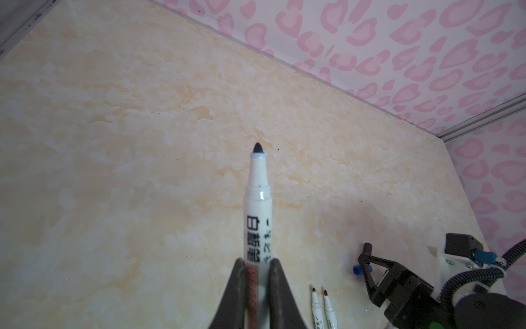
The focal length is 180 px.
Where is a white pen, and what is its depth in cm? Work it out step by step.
Position in the image: (258, 196)
Edge pixels: (244, 235), (270, 236)
Size in pixels = √((270 - 244)² + (236 - 235)²) = 26 px
Actual size ≈ 1.2 cm
Depth = focal length · actual size / size in pixels = 180 · 1.2 / 26 = 8.3 cm
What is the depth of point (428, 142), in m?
0.64
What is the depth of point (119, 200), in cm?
23.8
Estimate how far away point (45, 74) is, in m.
0.26
